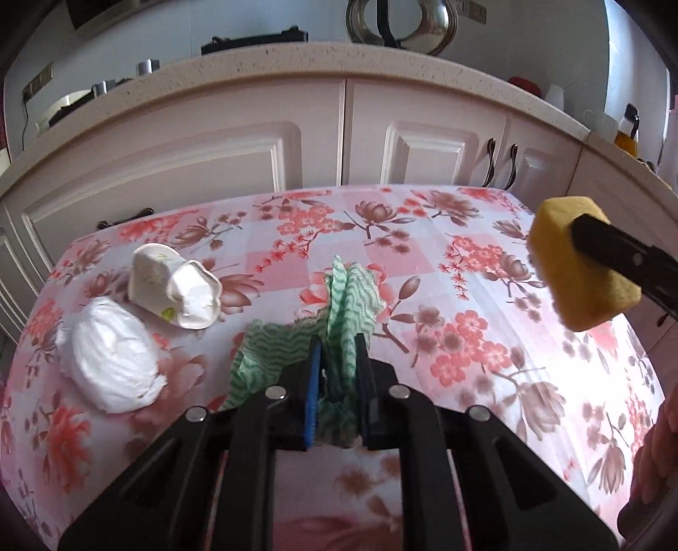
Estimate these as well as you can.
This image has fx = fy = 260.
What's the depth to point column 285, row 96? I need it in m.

0.264m

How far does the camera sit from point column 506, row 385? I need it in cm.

14.7cm

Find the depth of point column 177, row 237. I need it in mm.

259mm

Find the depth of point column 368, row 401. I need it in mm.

74mm

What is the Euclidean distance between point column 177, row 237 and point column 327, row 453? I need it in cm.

26.9cm

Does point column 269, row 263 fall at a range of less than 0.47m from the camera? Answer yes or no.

yes

